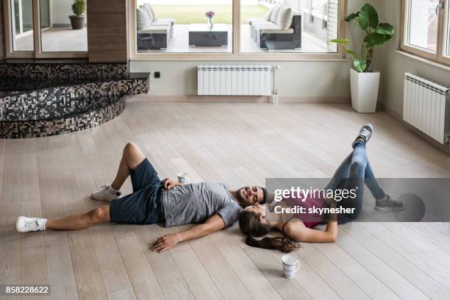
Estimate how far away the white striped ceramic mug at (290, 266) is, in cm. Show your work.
Edges: (290, 253), (290, 278)
Physical size ≈ 13.5 cm
Apparent size = 278 - 253 = 25 px
Focal length ≈ 590 px
Depth = focal length · physical size / apparent size = 590 · 13.5 / 25 = 318.6 cm
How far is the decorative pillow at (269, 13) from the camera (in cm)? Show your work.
Edges: (272, 6), (267, 21)
Physical size ≈ 20.4 cm
Apparent size = √((272 - 267)² + (21 - 6)²) = 16 px
Depth = focal length · physical size / apparent size = 590 · 20.4 / 16 = 752.2 cm
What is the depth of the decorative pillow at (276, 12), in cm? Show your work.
Edges: (278, 4), (272, 22)
Physical size ≈ 25.7 cm
Apparent size = √((278 - 272)² + (22 - 4)²) = 19 px
Depth = focal length · physical size / apparent size = 590 · 25.7 / 19 = 798.1 cm
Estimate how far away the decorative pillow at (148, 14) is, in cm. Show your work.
Edges: (142, 4), (155, 20)
Physical size ≈ 28.1 cm
Apparent size = √((155 - 142)² + (20 - 4)²) = 21 px
Depth = focal length · physical size / apparent size = 590 · 28.1 / 21 = 789.5 cm
